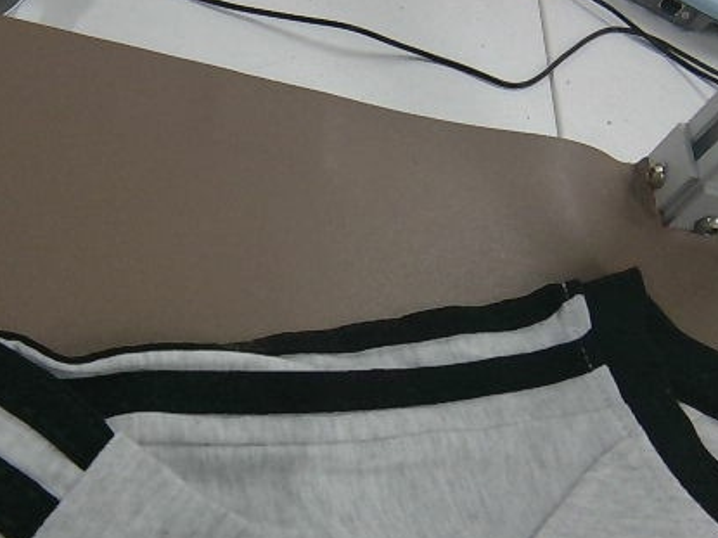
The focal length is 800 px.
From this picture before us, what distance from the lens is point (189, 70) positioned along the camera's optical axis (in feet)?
0.917

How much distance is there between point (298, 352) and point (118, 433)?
5.7 centimetres

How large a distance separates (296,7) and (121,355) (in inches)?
12.59

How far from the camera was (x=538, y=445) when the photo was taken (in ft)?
0.794

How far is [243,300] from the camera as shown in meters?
0.238

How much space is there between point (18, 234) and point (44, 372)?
46mm

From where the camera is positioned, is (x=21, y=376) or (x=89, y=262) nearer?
(x=21, y=376)

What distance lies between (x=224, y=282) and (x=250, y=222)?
25 millimetres

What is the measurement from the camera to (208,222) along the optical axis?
24.8cm

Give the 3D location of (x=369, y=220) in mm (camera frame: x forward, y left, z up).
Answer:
(268, -3, 16)

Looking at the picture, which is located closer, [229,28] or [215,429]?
[215,429]

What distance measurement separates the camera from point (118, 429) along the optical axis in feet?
0.670

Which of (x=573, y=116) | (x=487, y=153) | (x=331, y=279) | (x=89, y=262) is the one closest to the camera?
(x=89, y=262)

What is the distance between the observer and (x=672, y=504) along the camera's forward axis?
0.805 feet

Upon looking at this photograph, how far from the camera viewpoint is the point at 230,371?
223 mm

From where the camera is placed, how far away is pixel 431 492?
22.3cm

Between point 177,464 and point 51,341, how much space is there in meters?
0.048

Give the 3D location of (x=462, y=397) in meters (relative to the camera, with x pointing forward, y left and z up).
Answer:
(0.243, -0.031, -0.039)

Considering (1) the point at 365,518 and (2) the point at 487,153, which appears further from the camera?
(2) the point at 487,153

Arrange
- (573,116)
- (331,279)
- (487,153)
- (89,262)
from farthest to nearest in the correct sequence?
(573,116)
(487,153)
(331,279)
(89,262)

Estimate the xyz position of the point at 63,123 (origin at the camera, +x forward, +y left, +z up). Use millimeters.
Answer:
(251, 93, 46)

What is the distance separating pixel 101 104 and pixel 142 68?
0.023 metres

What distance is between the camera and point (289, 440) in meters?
0.218
